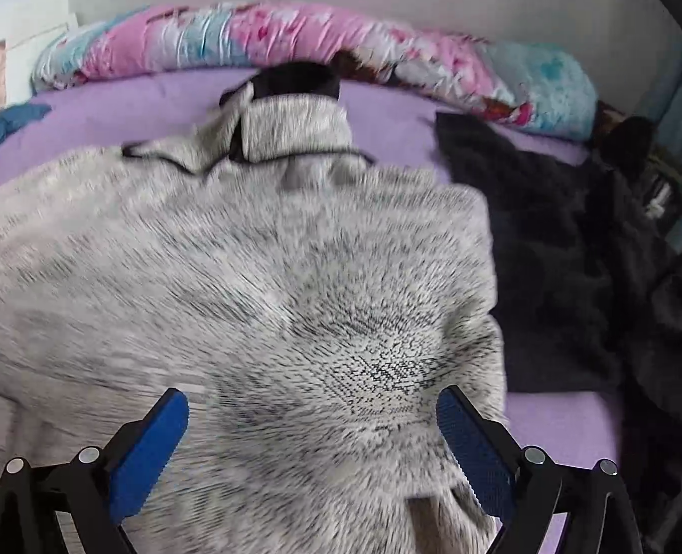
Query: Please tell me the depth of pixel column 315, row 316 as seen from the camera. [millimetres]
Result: about 186 millimetres
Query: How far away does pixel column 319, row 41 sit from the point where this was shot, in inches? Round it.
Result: about 23 inches
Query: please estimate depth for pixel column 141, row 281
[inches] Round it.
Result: about 7 inches
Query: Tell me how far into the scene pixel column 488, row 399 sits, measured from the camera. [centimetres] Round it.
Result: about 14 centimetres
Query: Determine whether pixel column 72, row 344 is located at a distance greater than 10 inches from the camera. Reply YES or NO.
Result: NO
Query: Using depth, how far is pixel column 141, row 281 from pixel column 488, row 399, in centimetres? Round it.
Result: about 22 centimetres
